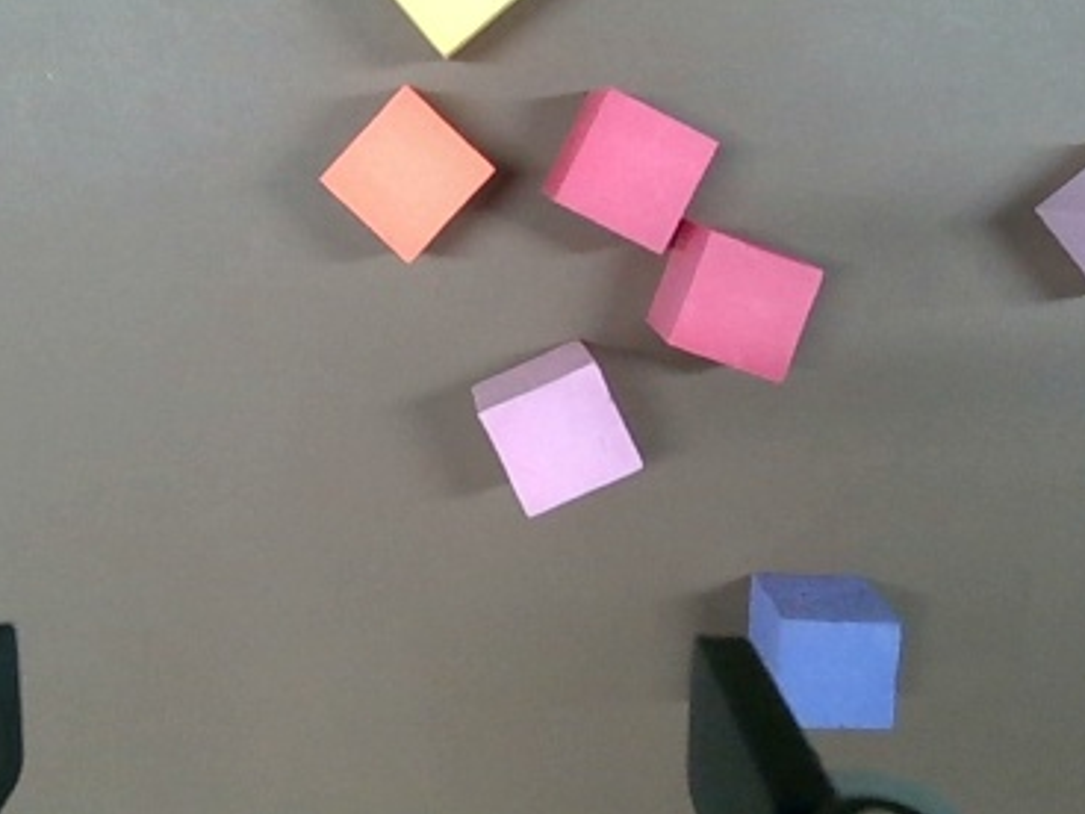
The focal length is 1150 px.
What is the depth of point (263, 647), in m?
0.641
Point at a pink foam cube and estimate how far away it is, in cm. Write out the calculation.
Location: (735, 296)
Edges: (664, 276), (802, 328)
Size in pixels = √((802 − 664)² + (328 − 276)²) = 147 px
True size ≈ 7.2 cm
Depth = focal length × true size ÷ size in pixels = 1150 × 7.2 ÷ 147 = 56.3 cm
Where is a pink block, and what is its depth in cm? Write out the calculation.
Location: (632, 163)
Edges: (570, 138), (691, 199)
Size in pixels = √((691 − 570)² + (199 − 138)²) = 136 px
True size ≈ 6.5 cm
Depth = focal length × true size ÷ size in pixels = 1150 × 6.5 ÷ 136 = 55.0 cm
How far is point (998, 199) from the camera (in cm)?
60.9
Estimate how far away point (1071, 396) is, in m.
0.622
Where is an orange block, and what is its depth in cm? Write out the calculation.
Location: (408, 175)
Edges: (363, 222), (450, 126)
Size in pixels = √((450 − 363)² + (222 − 126)²) = 130 px
True size ≈ 6.2 cm
Depth = focal length × true size ÷ size in pixels = 1150 × 6.2 ÷ 130 = 54.8 cm
